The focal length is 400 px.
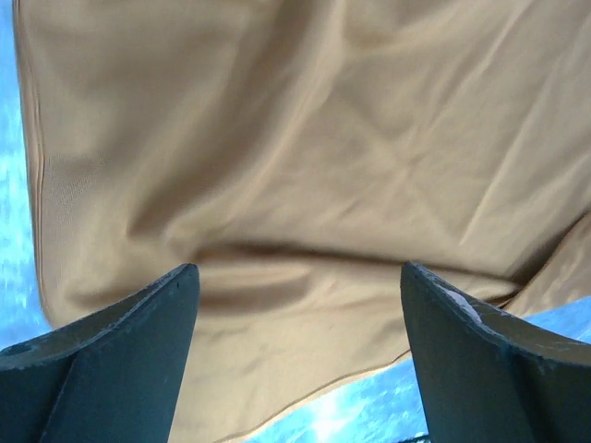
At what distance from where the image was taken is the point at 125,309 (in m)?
0.10

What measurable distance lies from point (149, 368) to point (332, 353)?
224mm

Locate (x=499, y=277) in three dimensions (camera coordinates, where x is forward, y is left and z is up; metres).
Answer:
(0.345, -0.179, -0.049)

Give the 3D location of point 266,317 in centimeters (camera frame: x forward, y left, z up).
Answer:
(26.8, 2.0, -6.4)

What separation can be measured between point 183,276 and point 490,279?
298mm

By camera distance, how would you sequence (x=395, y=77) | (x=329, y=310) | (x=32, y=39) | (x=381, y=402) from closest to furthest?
(x=32, y=39), (x=395, y=77), (x=329, y=310), (x=381, y=402)

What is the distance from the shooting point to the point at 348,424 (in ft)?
1.14

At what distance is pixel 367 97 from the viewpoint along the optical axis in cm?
23.4

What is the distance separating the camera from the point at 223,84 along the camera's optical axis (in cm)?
20.2

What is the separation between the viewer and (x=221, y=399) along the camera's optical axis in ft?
0.92

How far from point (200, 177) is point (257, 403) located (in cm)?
18.0

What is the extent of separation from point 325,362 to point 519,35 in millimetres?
266

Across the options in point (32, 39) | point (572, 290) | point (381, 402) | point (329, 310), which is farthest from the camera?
point (572, 290)

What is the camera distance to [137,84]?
0.19 m

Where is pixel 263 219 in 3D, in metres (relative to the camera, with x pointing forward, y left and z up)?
(0.240, 0.019, 0.001)

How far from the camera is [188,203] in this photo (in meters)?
0.22

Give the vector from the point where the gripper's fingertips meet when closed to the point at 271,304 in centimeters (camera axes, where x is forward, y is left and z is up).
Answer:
(11.6, 1.7, -3.6)

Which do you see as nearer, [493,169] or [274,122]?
[274,122]

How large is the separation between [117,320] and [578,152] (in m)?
0.37

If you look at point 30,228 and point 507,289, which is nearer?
point 30,228

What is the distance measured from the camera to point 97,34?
0.576 feet

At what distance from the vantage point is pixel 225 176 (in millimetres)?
221

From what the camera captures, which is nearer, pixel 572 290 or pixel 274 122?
pixel 274 122

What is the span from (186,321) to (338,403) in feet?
0.80

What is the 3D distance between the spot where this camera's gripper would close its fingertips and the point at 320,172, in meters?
0.11

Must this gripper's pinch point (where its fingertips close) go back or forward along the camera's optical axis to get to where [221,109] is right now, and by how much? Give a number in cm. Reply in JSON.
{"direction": "forward", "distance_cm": 5.7}

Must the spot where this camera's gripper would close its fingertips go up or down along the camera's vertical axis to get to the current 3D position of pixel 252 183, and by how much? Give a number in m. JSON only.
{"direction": "up", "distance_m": 0.041}
